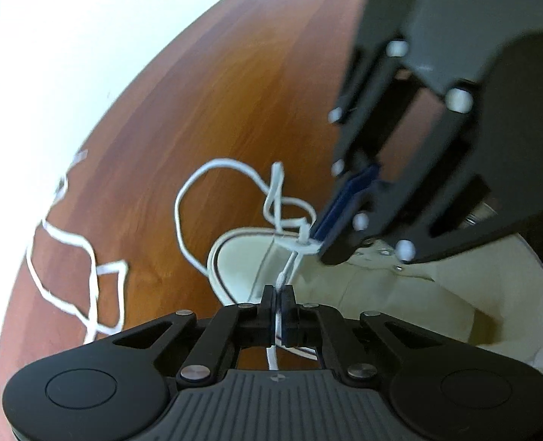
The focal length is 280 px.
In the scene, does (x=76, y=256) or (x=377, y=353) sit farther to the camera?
(x=76, y=256)

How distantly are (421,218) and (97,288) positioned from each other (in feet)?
1.13

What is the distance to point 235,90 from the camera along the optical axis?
0.40 meters

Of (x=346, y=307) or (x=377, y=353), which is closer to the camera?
(x=377, y=353)

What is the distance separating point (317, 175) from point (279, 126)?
92 millimetres

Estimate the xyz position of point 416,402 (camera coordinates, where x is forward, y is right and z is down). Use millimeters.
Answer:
(45, 30, 38)

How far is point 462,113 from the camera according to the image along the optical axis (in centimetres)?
6.3

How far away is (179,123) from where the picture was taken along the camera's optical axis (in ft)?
1.30

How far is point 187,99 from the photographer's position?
16.69 inches

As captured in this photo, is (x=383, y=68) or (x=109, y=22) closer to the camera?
(x=383, y=68)

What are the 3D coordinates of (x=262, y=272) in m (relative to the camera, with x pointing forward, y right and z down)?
(0.214, -0.006, 0.039)

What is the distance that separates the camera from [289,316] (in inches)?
4.40

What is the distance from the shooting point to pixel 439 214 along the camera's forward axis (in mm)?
72

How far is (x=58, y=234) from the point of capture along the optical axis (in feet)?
1.18

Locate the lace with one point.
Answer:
(287, 267)

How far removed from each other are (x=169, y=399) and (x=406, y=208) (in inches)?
3.43

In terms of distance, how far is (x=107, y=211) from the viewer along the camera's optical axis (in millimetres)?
350

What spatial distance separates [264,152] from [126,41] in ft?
1.49
